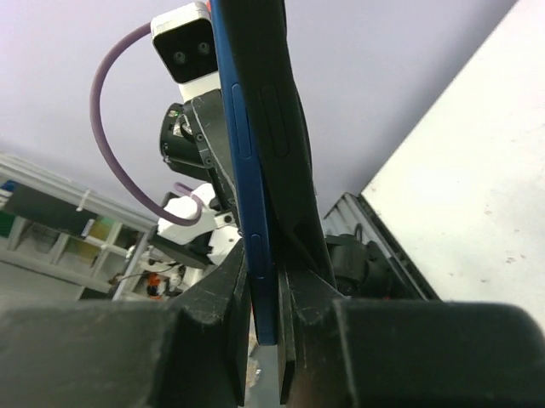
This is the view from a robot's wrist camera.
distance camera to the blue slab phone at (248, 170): 89 mm.
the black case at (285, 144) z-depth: 83 mm.
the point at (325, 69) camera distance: 682 mm.
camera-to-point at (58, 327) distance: 32 mm.
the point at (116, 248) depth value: 2738 mm.
